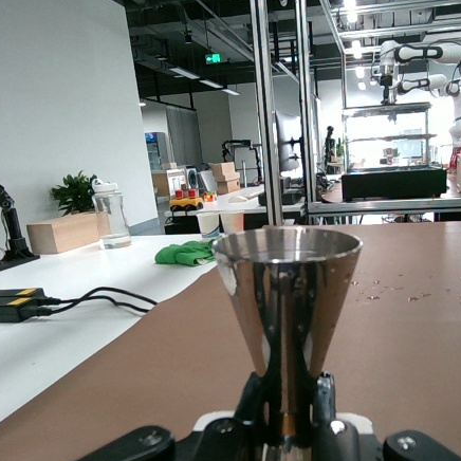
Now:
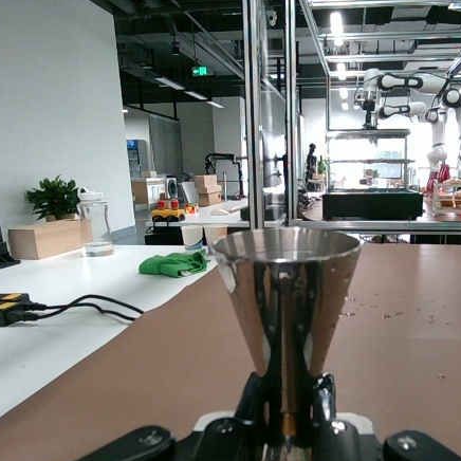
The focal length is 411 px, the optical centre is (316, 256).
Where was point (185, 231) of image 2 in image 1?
[201, 218]
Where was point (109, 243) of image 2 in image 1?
[126, 235]
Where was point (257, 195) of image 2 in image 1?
[273, 181]
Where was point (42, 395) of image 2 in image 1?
[49, 394]
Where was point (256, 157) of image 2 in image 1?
[270, 138]
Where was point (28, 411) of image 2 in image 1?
[32, 412]
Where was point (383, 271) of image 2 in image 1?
[407, 251]
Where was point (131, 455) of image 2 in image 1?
on the gripper
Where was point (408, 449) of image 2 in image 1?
on the gripper
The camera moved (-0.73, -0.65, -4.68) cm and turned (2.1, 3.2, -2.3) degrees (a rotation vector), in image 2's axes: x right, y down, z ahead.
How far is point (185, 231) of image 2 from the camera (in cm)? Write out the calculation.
In image 1: (201, 218)
Lens distortion: small
Without the rotation = (201, 218) rotated by (-2.1, -3.2, 2.3) degrees = (178, 228)
Disparity in x = 178 - 185 = -7 px, too small to triangulate
Estimated depth ≈ 126.7 cm
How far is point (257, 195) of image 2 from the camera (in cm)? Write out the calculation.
In image 1: (273, 181)
Lens distortion: small
Without the rotation = (273, 181) rotated by (-2.1, -3.2, 2.3) degrees = (253, 194)
Disparity in x = 253 - 257 = -4 px, too small to triangulate
Estimated depth ≈ 142.1 cm
